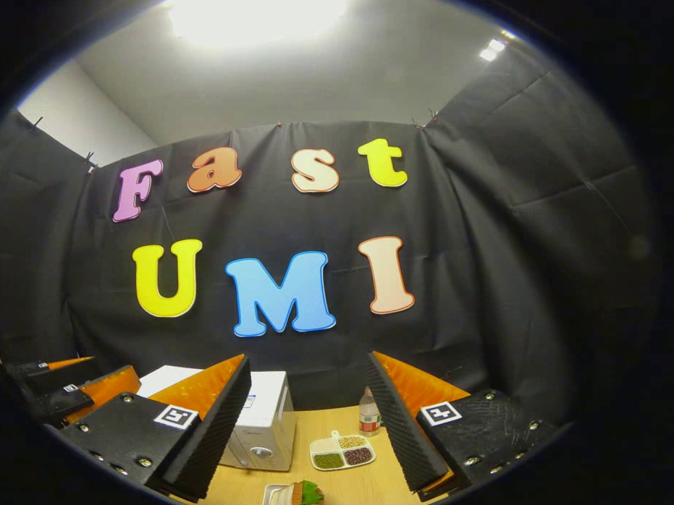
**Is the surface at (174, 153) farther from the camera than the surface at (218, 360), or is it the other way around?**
I think the surface at (174, 153).

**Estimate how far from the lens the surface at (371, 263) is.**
0.804 meters from the camera.

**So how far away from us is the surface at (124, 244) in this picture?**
Depth: 0.629 meters.

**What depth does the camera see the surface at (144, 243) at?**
The depth is 0.652 meters.

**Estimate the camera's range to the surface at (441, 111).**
0.821 meters.

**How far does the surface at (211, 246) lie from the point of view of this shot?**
Its depth is about 0.715 meters.

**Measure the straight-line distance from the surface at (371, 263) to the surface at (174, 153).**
They're about 0.996 meters apart.

